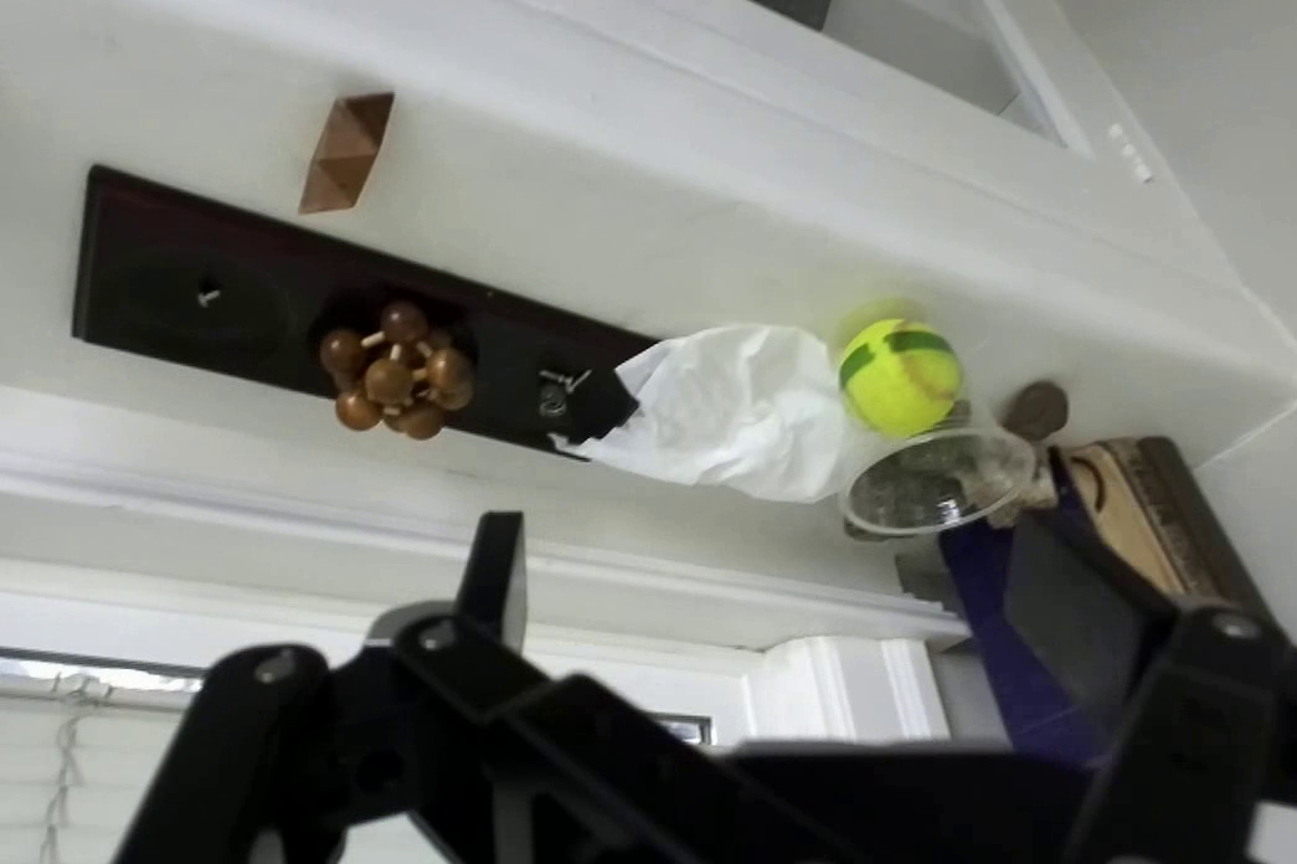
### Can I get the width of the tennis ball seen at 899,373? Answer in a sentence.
I'd put it at 0.065 metres.

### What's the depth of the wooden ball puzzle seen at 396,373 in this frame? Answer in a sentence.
The camera is 0.446 metres from the wooden ball puzzle seen at 396,373.

